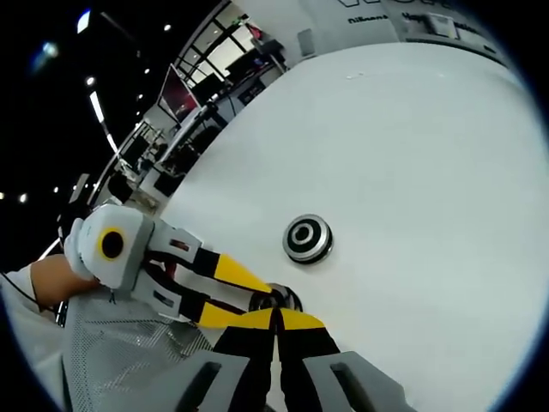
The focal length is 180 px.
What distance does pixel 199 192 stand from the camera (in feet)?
1.247

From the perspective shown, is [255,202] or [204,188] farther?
[204,188]

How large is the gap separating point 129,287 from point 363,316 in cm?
19.8

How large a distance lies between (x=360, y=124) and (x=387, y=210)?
14.9 centimetres

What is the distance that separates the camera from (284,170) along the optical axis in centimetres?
24.4

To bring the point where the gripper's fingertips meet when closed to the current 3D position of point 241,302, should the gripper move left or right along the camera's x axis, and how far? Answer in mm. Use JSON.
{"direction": "left", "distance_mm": 40}

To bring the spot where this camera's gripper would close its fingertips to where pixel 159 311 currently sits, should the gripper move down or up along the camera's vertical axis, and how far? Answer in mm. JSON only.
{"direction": "down", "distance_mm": 19}

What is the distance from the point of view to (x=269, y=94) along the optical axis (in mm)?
559

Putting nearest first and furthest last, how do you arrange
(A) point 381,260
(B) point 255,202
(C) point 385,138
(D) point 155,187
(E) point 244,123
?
(A) point 381,260 < (C) point 385,138 < (B) point 255,202 < (E) point 244,123 < (D) point 155,187

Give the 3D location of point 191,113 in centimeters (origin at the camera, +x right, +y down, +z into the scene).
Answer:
(-34.3, -42.4, 58.5)

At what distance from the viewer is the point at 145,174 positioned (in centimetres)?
294.4

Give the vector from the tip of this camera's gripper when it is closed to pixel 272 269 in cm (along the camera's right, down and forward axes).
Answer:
(-0.8, -1.2, 4.5)

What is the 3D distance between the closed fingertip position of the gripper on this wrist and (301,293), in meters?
0.024

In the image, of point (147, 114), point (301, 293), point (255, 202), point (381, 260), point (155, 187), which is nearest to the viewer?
point (381, 260)

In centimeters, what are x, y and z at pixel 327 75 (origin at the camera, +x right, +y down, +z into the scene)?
(15.3, -43.5, 40.5)

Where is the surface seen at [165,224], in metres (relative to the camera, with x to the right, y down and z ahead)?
(-0.108, 0.005, 0.153)

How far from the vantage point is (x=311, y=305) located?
13.2 cm

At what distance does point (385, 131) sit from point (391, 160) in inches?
2.16

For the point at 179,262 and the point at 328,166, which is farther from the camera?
the point at 328,166

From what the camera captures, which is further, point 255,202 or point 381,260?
point 255,202

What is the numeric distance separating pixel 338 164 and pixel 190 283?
0.831 ft

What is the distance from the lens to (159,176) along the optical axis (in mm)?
3062

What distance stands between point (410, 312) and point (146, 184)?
4.014 metres

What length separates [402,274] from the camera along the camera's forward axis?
104 mm

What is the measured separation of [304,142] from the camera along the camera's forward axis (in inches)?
10.08

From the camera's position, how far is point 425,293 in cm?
8.7

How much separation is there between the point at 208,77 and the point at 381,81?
264.2cm
